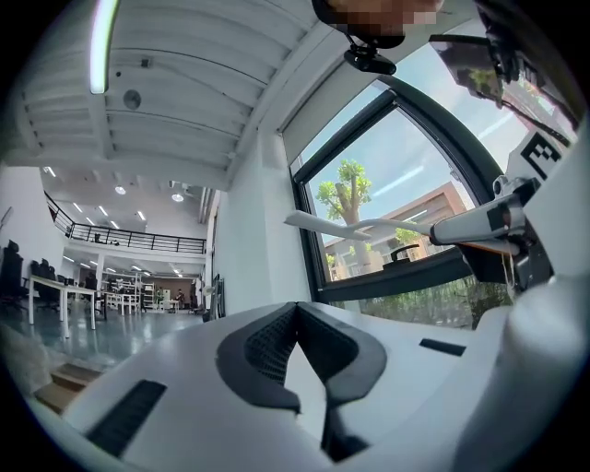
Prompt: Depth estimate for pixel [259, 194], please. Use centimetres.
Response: 87.0 centimetres.

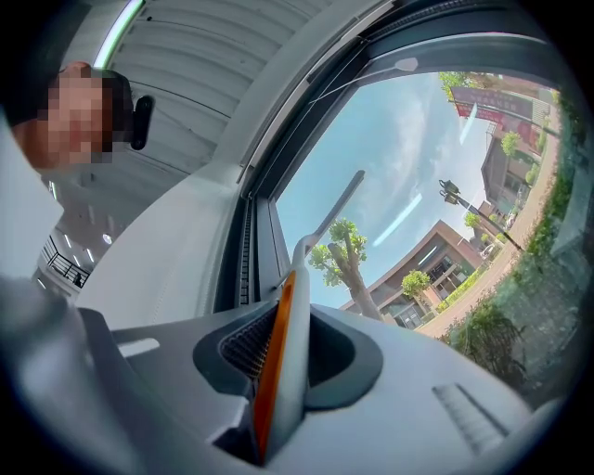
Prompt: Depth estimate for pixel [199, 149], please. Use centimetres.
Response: 115.0 centimetres.

